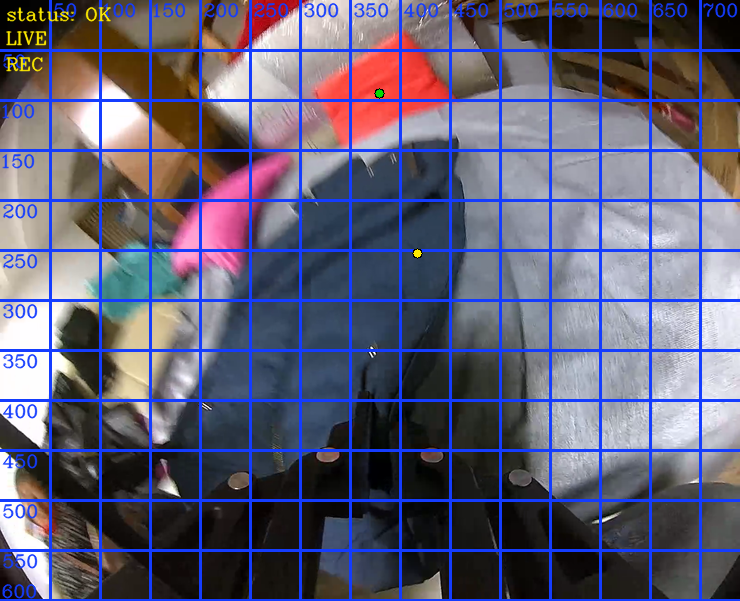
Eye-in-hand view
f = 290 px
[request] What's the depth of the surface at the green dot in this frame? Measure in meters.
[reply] 0.655
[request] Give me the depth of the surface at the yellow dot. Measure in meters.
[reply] 0.259
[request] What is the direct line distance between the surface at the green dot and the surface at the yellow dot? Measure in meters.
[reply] 0.751
